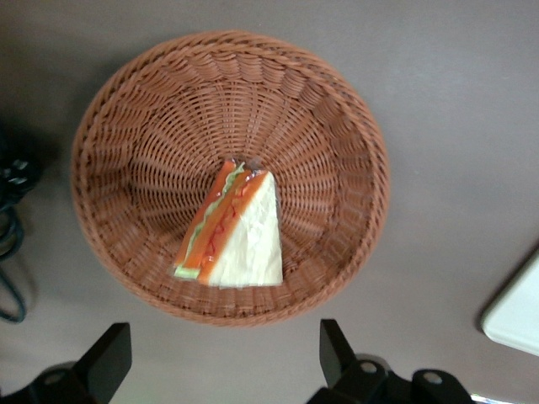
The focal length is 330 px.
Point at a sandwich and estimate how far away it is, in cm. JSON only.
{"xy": [231, 244], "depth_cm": 25.7}
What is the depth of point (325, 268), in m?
0.354
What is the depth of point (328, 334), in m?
0.128
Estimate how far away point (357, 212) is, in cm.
33.0
